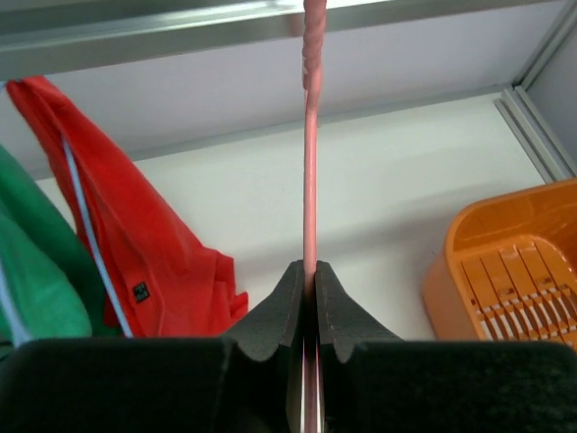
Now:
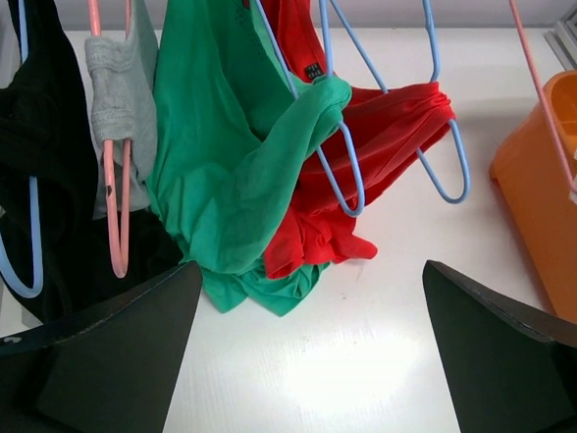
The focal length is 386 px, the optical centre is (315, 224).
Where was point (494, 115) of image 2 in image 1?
[431, 216]
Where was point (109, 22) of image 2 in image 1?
hidden
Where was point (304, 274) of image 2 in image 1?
out of view
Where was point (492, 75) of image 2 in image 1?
[431, 165]
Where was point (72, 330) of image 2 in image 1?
on the gripper
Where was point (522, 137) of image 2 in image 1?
[438, 274]
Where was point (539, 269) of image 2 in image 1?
hidden
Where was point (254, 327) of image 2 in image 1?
out of view
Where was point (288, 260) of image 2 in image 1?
out of view
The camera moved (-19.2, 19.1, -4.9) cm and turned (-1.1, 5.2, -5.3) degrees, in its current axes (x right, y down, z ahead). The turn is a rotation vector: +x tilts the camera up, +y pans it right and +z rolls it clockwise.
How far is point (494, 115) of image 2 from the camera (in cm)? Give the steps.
Match in image 1: (431, 216)
Lens distortion: small
Corrected for the turn = (431, 216) rotated by (1.1, -5.2, 5.3) degrees = (394, 218)
Parallax in y = 218 − 115 = 103 px
Pixels from centre = 218 − 224 = -6 px
Depth = (focal length × move down − pixels from centre × move ahead) ÷ parallax = (386 × 19.1 − (-6) × (-4.9)) ÷ 103 = (7372.6 − 29.4) ÷ 103 = 7343.2 ÷ 103 = 71.3 cm
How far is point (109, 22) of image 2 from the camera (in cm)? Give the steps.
Match in image 1: hidden, so can't triangulate
Estimated depth ≈ 63.8 cm
